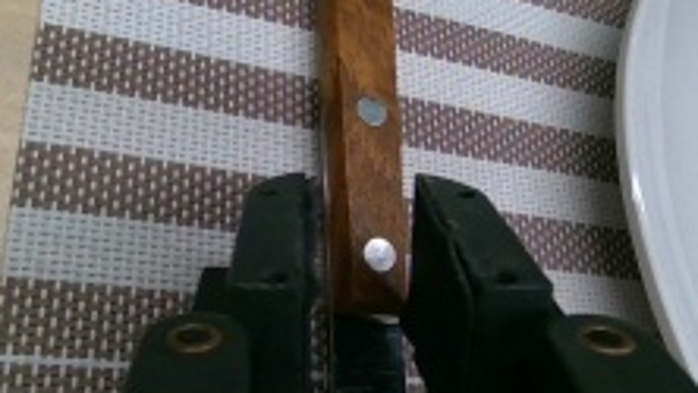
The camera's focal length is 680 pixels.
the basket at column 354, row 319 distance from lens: Basket not visible.
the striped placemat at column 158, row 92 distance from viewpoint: 4.7 in.
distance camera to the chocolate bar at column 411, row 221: No chocolate bar visible.
